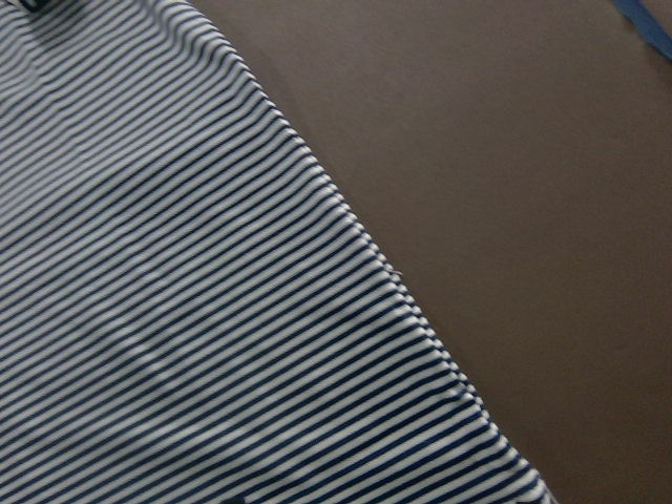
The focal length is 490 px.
Who's farther from the camera here, the surface at (377, 406) or the surface at (138, 184)? Tell me briefly.
Looks like the surface at (138, 184).

Find the depth of the surface at (627, 340). In centimeters, please. Answer in a sentence.
The surface at (627, 340) sits about 22 centimeters away.

I need the actual distance from the surface at (627, 340) to the surface at (365, 175), not the on-screen one. In centimeters, please. Tell me briefly.
Around 14 centimeters, point to point.

Can you tell how far the surface at (365, 175) is from the camera (centimeters)? Tell me briefly.
Maybe 25 centimeters.

Depth to the surface at (528, 423), please. In centimeters, please. Tell me briefly.
Close to 22 centimeters.

how far is the surface at (138, 184) from the surface at (528, 423) in real life
In centimeters, please. Answer in a sentence.
They're about 23 centimeters apart.

